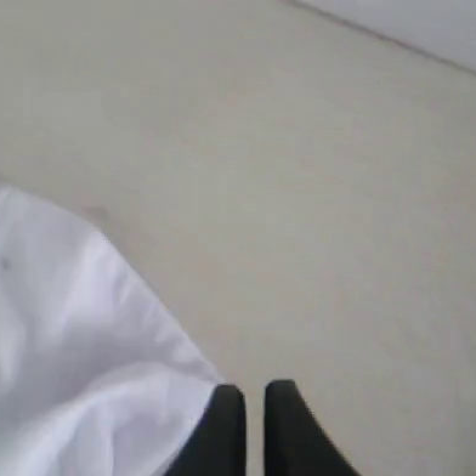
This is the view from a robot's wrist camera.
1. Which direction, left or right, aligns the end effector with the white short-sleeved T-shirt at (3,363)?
left
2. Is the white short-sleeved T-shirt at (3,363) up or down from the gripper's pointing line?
down
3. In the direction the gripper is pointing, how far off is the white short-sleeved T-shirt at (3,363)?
8.0 centimeters
